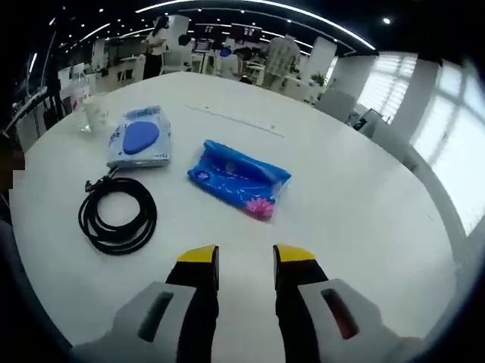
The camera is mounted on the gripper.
> What would you say the width of the blue pouch located at column 248, row 183 is (centimetres)? Digits only.
6.9
> If you measured the blue pouch located at column 248, row 183 with a tape, what would you get along its longest side (centimetres)? Digits only.
12.3
